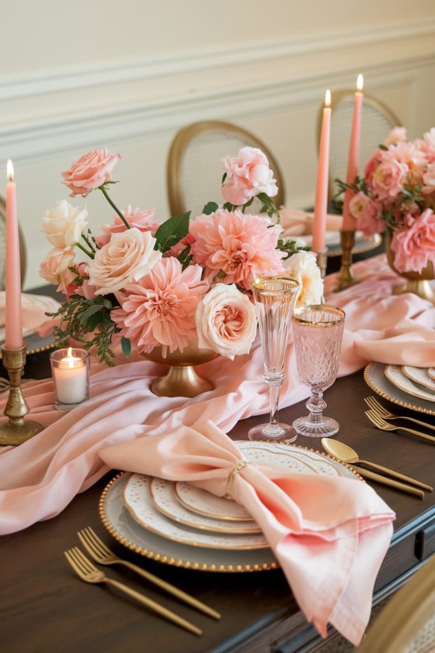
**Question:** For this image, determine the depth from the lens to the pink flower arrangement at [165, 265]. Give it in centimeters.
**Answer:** Roughly 172.2 cm.

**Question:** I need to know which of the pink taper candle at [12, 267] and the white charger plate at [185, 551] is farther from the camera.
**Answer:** The more distant is the pink taper candle.

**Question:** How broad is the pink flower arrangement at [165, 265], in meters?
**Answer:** Best guess: 0.343 m.

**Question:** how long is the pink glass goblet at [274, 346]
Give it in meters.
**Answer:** Probably 0.217 m.

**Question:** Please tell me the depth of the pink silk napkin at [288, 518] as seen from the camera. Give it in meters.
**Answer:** That's 1.443 m.

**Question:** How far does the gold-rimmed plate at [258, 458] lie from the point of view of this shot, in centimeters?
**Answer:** Somewhere near 159.9 cm.

